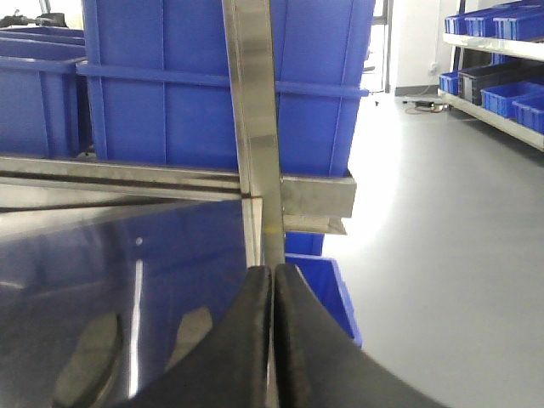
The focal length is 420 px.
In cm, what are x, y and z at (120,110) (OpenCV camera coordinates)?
(-24.9, -13.6, 70.0)

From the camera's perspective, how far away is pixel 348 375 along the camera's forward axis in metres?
0.066

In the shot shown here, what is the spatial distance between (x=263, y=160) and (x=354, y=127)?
0.606 feet

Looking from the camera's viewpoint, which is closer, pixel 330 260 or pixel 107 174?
pixel 107 174

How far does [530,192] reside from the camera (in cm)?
258.9

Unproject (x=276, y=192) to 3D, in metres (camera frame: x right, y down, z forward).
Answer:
(0.010, 0.001, 0.654)

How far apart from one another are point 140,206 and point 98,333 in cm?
29.4

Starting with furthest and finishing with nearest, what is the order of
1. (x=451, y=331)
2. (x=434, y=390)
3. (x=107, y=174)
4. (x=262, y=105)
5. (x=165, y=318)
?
(x=451, y=331)
(x=434, y=390)
(x=107, y=174)
(x=262, y=105)
(x=165, y=318)

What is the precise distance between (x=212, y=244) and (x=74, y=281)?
0.520 ft

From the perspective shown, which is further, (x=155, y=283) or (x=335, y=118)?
(x=335, y=118)

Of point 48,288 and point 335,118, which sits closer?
point 48,288

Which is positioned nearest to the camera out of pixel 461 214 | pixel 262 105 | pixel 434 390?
pixel 262 105

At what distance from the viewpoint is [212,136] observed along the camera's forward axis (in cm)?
71.7

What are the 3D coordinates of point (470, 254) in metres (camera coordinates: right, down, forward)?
(0.948, 0.298, 2.001)

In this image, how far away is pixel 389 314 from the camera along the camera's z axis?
1659mm

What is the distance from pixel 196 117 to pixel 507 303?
1.540m

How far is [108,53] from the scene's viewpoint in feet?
2.184

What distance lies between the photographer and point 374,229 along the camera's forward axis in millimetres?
2292

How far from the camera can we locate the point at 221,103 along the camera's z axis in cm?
69.2

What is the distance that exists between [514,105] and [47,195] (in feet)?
10.799

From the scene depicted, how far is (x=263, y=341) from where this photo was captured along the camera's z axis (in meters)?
0.083

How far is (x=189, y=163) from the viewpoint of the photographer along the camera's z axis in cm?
73.4

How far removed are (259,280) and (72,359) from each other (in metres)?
0.302
